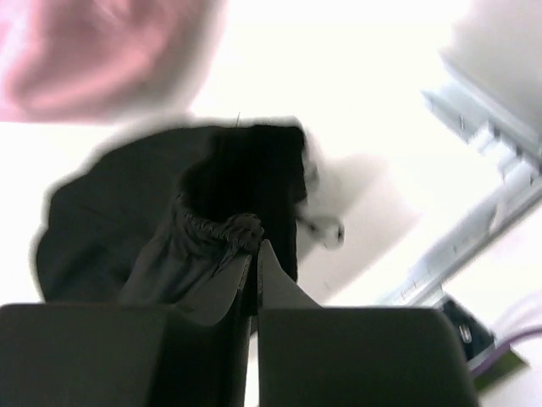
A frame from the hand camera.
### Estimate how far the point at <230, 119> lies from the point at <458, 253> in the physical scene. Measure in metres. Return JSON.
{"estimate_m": 0.30}

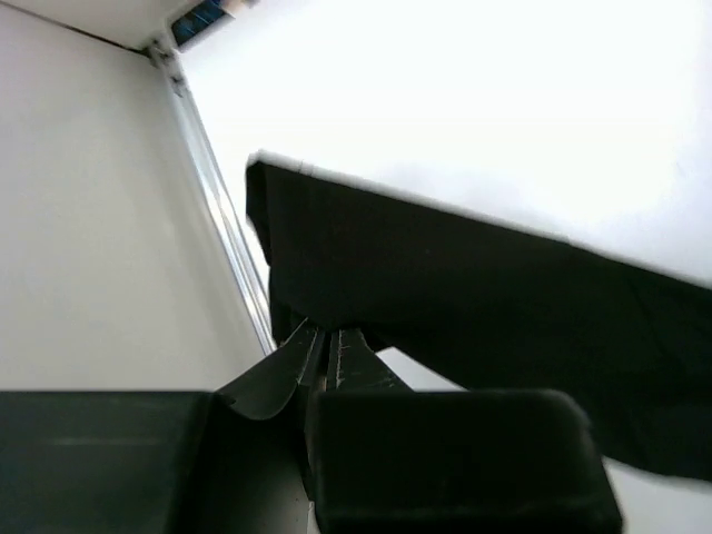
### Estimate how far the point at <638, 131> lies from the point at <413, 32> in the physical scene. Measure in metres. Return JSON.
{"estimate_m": 0.20}

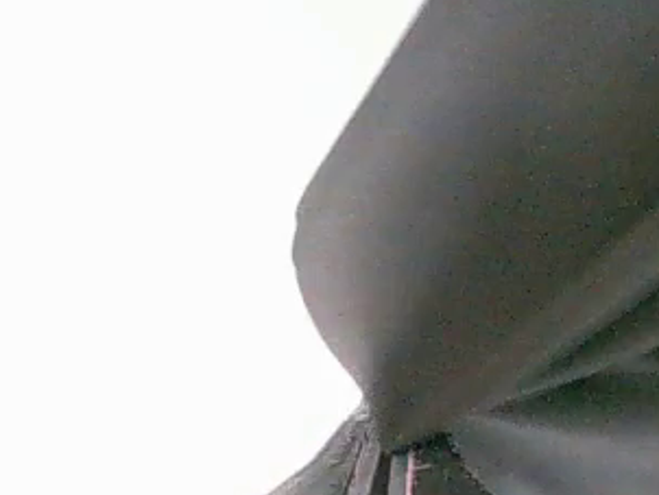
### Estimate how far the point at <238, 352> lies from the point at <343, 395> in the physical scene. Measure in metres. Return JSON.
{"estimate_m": 0.03}

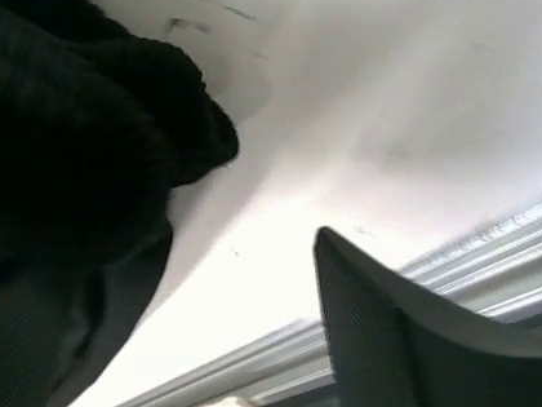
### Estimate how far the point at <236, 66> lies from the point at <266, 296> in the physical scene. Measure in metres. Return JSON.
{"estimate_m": 0.12}

